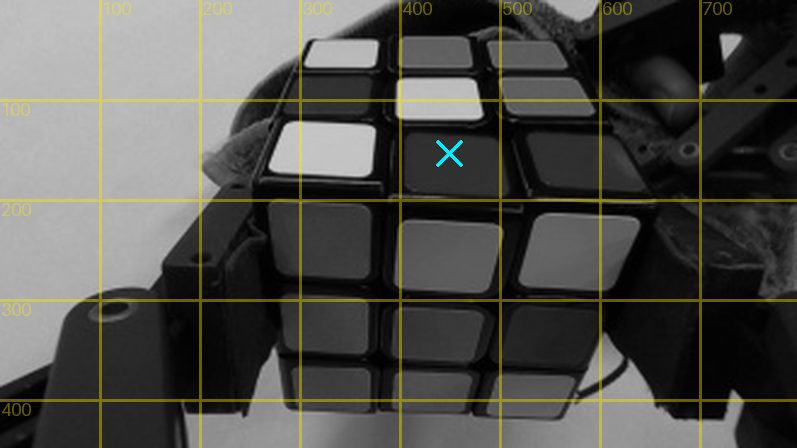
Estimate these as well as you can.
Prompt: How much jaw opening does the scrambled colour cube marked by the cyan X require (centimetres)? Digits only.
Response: 5.5

